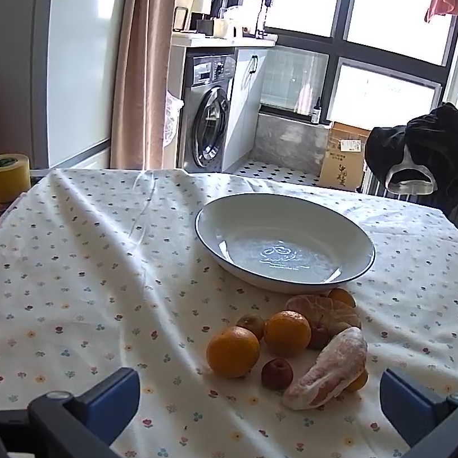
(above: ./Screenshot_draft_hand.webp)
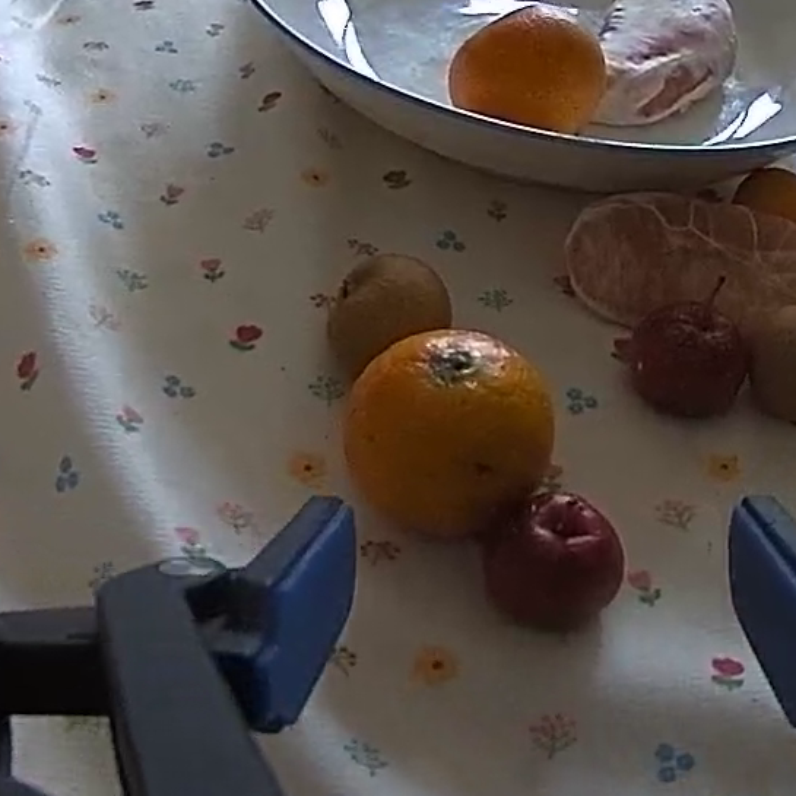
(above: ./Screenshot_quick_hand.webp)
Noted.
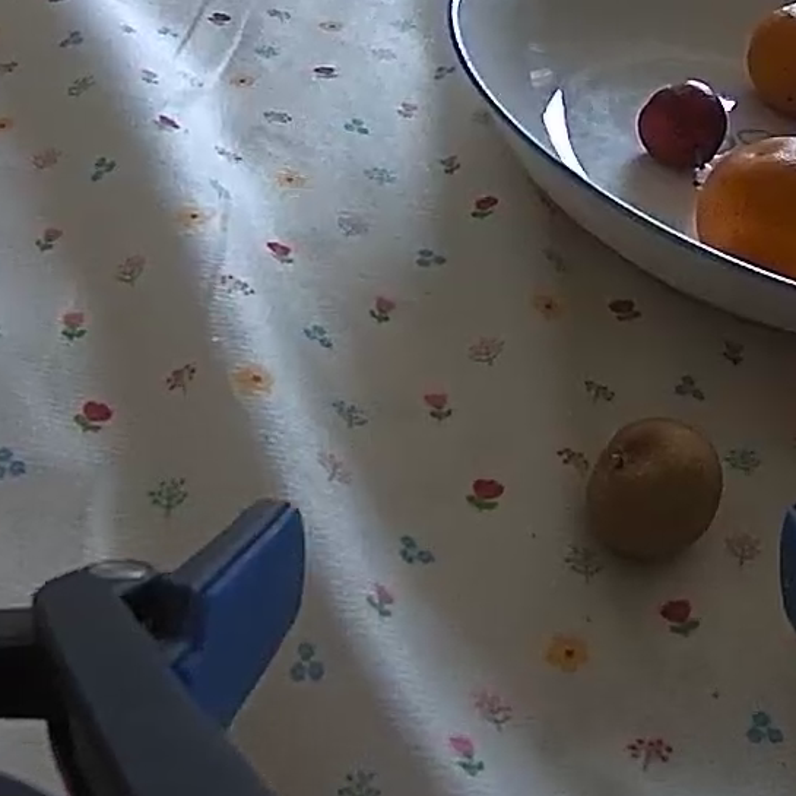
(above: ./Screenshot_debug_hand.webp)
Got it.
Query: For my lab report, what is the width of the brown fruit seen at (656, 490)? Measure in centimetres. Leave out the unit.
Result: 2.6
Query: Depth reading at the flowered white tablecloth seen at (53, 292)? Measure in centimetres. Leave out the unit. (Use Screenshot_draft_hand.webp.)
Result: 37.3
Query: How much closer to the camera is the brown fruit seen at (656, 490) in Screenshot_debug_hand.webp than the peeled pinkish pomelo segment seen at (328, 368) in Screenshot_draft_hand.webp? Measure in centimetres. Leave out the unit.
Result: 11.1
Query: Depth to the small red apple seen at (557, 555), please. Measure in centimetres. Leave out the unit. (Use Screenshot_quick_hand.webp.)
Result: 18.7
